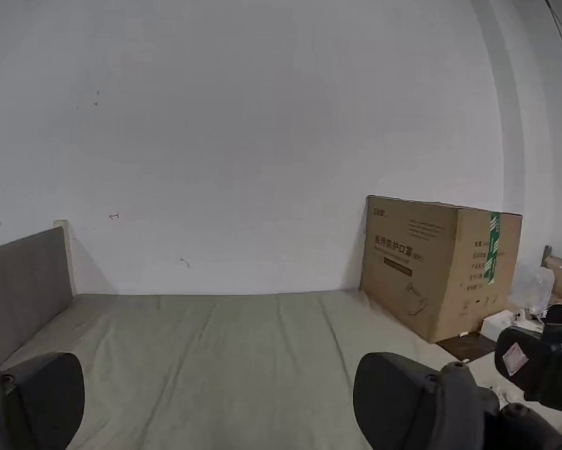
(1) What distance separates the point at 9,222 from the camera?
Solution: approx. 891 mm
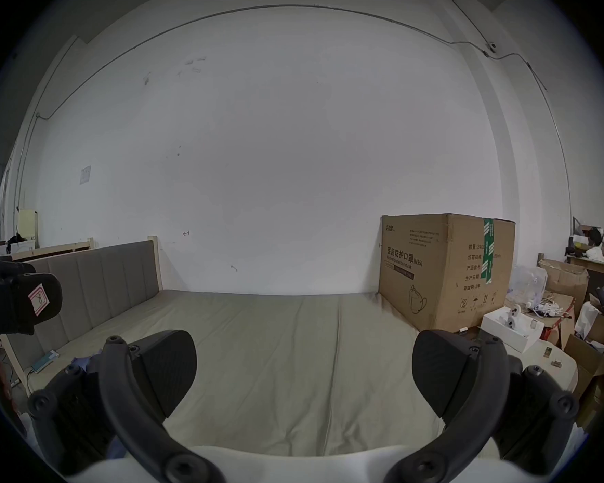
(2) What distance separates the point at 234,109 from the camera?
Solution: approx. 1058 mm
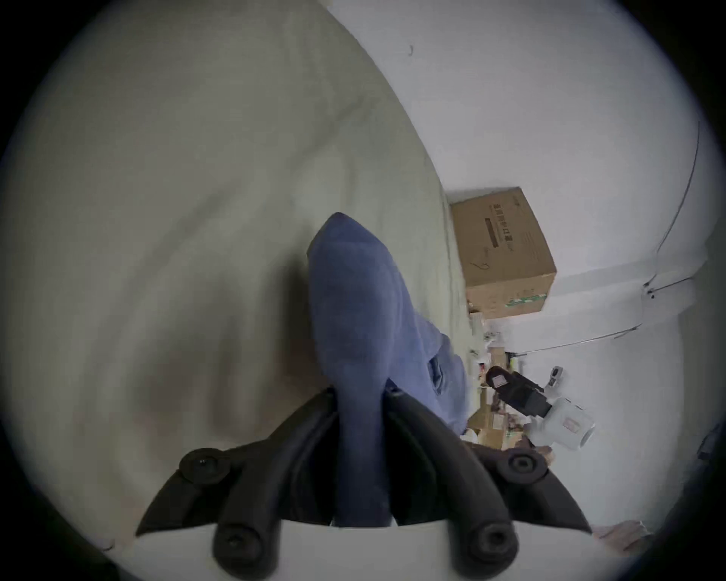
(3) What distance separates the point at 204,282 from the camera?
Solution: approx. 81 mm
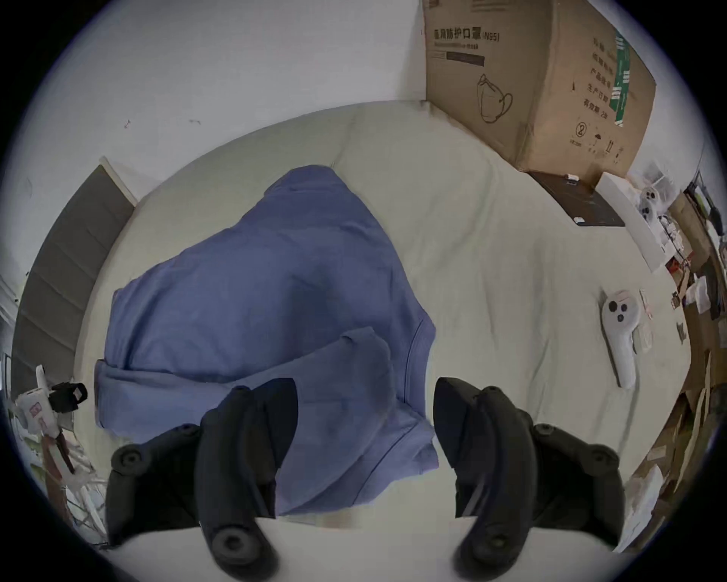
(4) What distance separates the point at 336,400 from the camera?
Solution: approx. 171 mm
